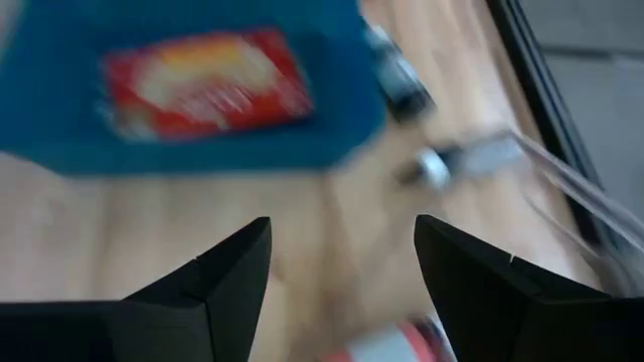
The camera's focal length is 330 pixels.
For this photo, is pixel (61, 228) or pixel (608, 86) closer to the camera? pixel (61, 228)
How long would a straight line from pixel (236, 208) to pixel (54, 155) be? 12.2 cm
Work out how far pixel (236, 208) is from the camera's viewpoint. 25.8 cm
